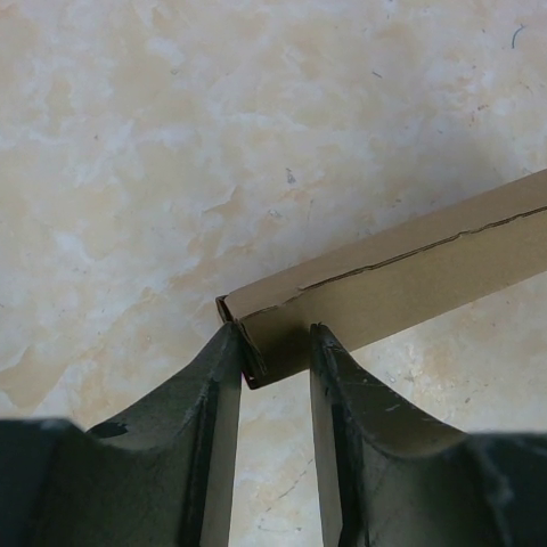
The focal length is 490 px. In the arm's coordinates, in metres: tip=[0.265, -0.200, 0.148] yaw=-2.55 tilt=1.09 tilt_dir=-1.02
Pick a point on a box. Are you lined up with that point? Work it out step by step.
Box: pixel (430, 264)
Going straight down, the gripper lands at: (275, 337)
Offset right in the image ≈ 0.049 m
Offset up in the image ≈ 0.023 m
Image right, in the arm's axes = (cos(yaw), sin(yaw)) = (cos(-2.55), sin(-2.55)) = (-0.830, -0.558)
Image up, in the arm's axes = (-sin(yaw), cos(yaw)) = (0.558, -0.830)
Move = offset right × image right + offset up × image up = 0.049 × (-0.830, -0.558) + 0.023 × (0.558, -0.830) = (-0.028, -0.046) m
Target = tip + move = (0.265, -0.200) + (-0.028, -0.046) = (0.237, -0.246) m
Distance to move = √((-0.028)² + (-0.046)²) = 0.054 m
Lined up (within 0.02 m)? 0.054 ≥ 0.02, so no
